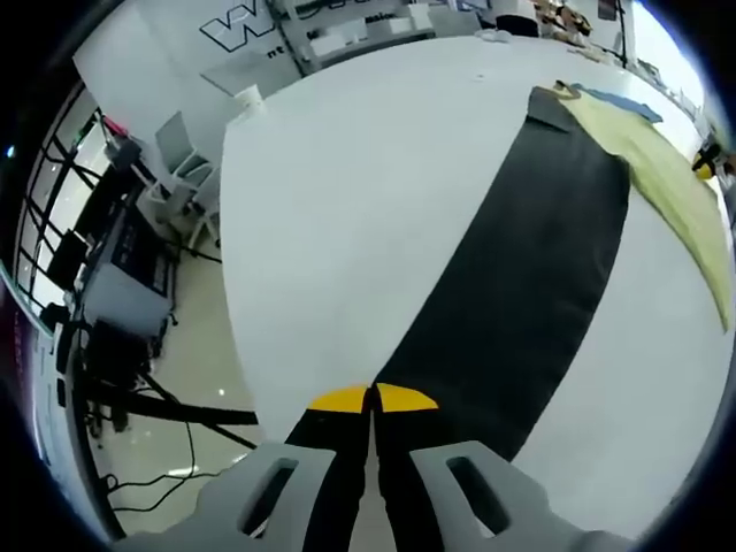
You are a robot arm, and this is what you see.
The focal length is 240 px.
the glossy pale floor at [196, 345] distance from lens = 114.6 cm.
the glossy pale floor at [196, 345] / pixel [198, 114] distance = 192.0 cm.
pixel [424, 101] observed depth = 27.6 cm.
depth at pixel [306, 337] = 15.4 cm.
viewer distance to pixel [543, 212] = 14.5 cm.
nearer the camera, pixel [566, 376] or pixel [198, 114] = Pixel [566, 376].
